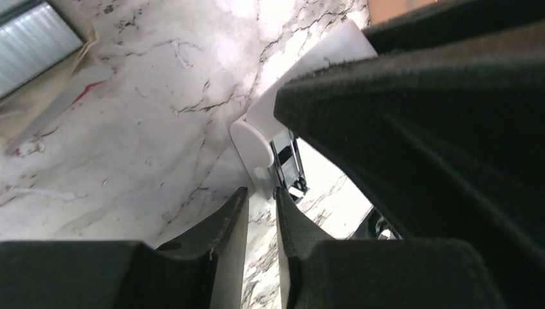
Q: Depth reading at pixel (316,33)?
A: 159 mm
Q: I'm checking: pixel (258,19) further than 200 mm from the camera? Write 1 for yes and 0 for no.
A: 0
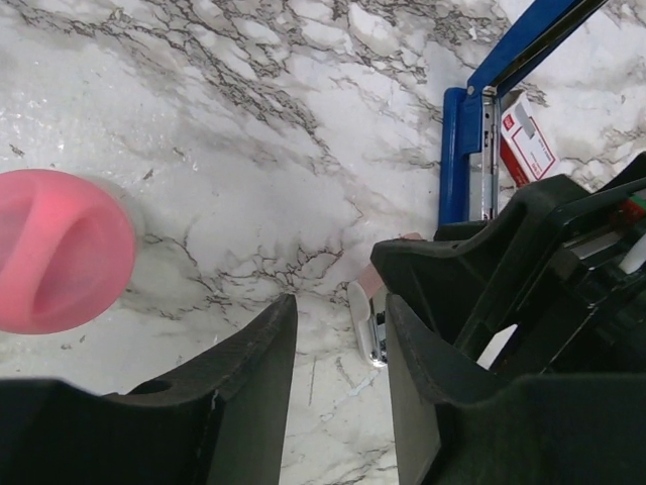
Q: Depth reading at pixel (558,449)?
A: 30 mm
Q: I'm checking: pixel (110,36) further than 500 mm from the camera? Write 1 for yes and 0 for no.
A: 0
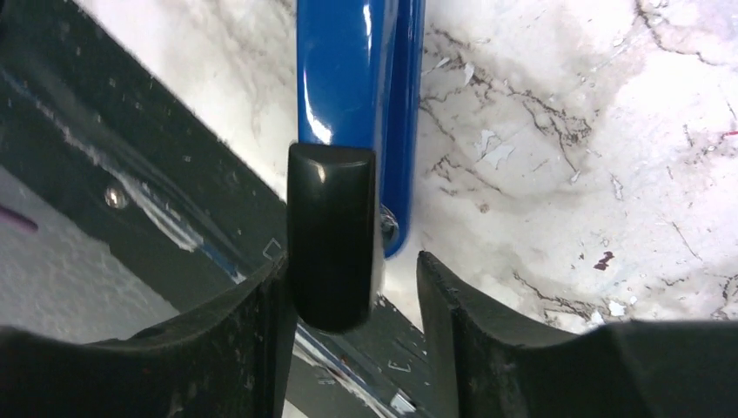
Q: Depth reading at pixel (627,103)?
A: 124 mm
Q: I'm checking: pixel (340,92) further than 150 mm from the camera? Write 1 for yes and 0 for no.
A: 0
